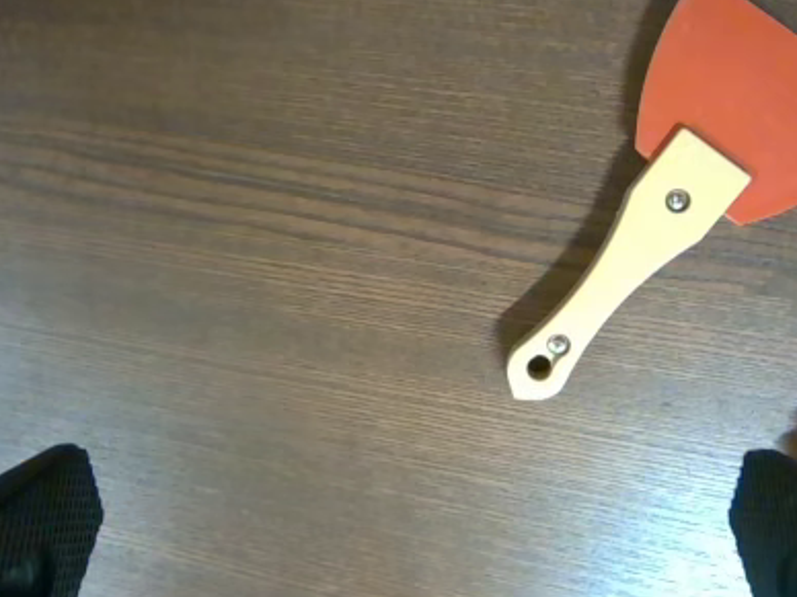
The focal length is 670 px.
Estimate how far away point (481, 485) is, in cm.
30.6
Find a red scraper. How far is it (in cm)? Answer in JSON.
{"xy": [765, 124], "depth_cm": 26.2}
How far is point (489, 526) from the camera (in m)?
0.307
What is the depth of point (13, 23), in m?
0.324
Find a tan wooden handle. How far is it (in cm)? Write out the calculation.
Position in the image: (691, 183)
Opposite edges: (515, 397), (715, 153)
Apparent size = sqrt((715 - 515)**2 + (397 - 153)**2) = 315 px
True size ~ 12.9 cm
Depth = focal length * true size / apparent size = 670 * 12.9 / 315 = 27.4 cm
